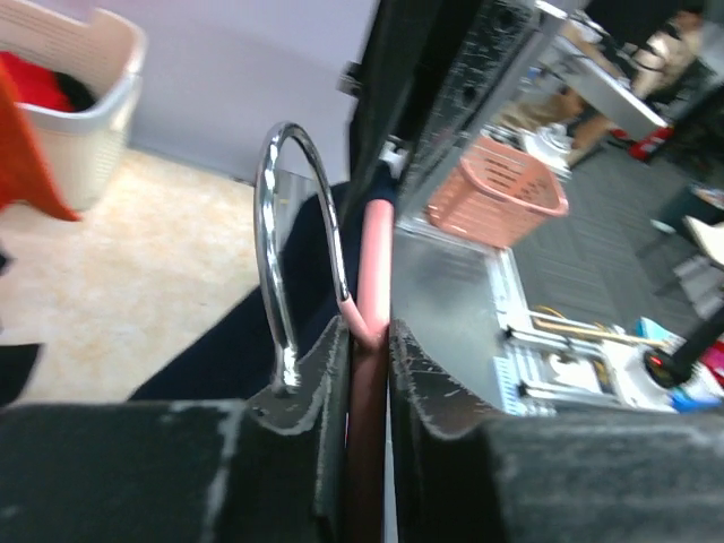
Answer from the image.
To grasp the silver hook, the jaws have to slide left.
